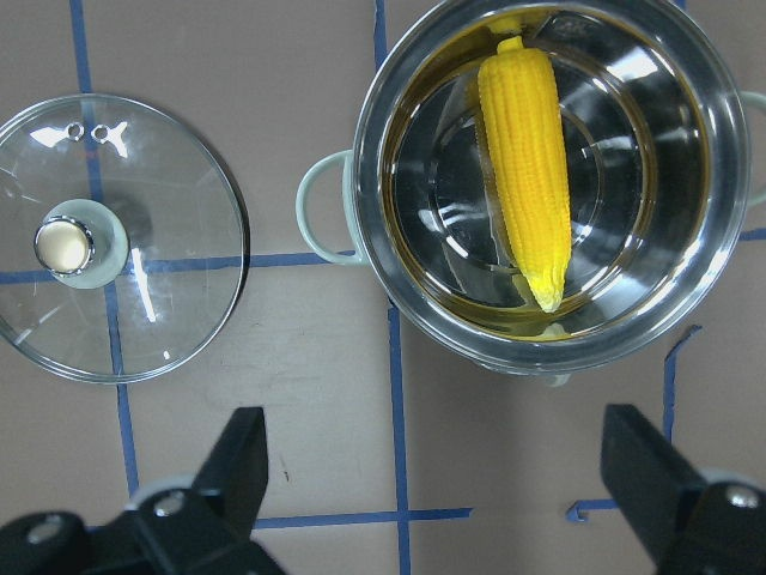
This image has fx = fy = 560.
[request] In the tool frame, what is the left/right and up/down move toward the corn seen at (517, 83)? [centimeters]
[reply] To line the gripper up with the corn seen at (517, 83) in its own frame, it should move 6.4 centimeters to the right and 12.5 centimeters up.
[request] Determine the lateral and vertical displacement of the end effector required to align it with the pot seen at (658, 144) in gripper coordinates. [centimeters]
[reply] To line the gripper up with the pot seen at (658, 144) in its own frame, it should move 16.5 centimeters to the right and 8.7 centimeters up.
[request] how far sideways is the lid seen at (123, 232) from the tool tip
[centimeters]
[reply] For the lid seen at (123, 232): 22.4 centimeters to the left.
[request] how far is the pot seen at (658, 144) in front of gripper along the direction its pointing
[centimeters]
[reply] It's 25.0 centimeters.
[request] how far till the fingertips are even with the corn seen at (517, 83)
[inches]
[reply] 9.3 inches from the fingertips.
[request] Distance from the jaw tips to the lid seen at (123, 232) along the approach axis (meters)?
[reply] That'd be 0.275 meters.
